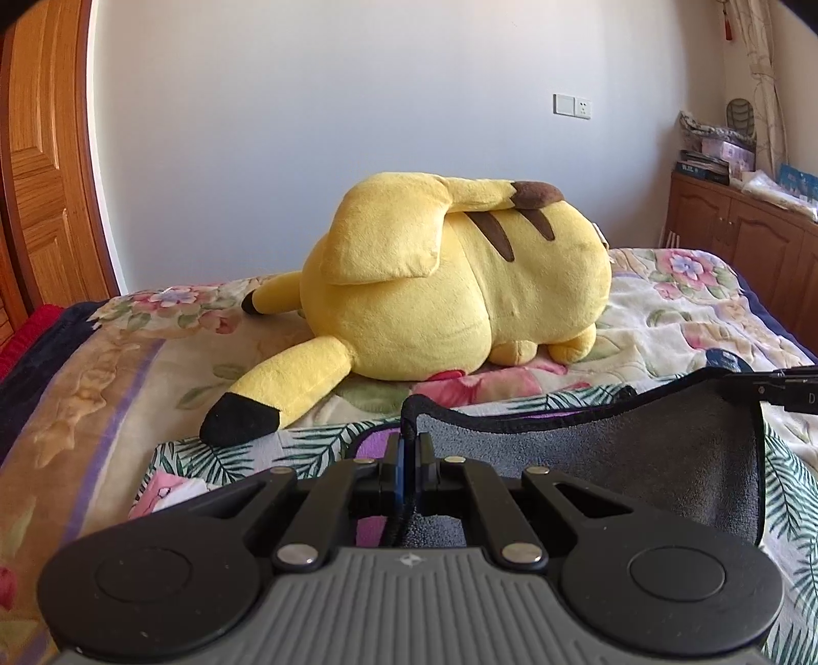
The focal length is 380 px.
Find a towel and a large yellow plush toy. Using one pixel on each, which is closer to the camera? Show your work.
Towel: pixel (614, 456), depth ~ 18.5 cm
Large yellow plush toy: pixel (450, 287), depth ~ 39.6 cm
Compare the depths: 18.5 < 39.6
Answer: towel
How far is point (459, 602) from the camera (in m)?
0.05
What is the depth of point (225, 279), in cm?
141.0
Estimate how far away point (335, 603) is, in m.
0.05
